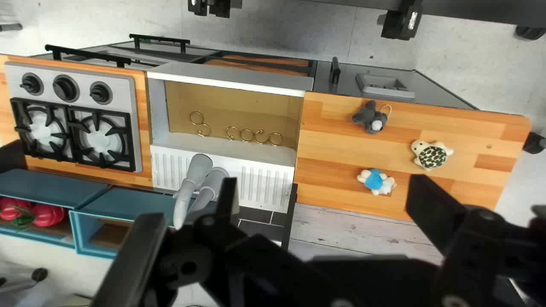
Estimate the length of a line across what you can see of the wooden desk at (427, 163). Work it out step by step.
Physical size ≈ 40.0 cm
Edges: (298, 149), (510, 173)
Size in the image = √((510 - 298)² + (173 - 149)²) = 213 px
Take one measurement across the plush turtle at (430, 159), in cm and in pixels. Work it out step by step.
Physical size ≈ 5.4 cm
Edges: (430, 170), (432, 142)
Size in the image = √((432 - 430)² + (170 - 142)²) = 28 px
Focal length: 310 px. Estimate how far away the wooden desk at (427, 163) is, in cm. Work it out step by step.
Distance from the camera = focal length × physical size / size in the image = 310 × 40.0 / 213 = 58.2 cm
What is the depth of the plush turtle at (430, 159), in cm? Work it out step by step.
Distance from the camera = focal length × physical size / size in the image = 310 × 5.4 / 28 = 59.8 cm
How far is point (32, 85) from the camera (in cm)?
69.0
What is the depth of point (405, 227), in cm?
65.5
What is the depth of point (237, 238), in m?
0.100
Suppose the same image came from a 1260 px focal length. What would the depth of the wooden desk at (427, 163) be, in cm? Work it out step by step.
Distance from the camera = focal length × physical size / size in the image = 1260 × 40.0 / 213 = 236.6 cm
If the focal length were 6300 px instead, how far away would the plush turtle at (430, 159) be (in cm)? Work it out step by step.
Distance from the camera = focal length × physical size / size in the image = 6300 × 5.4 / 28 = 1215.0 cm
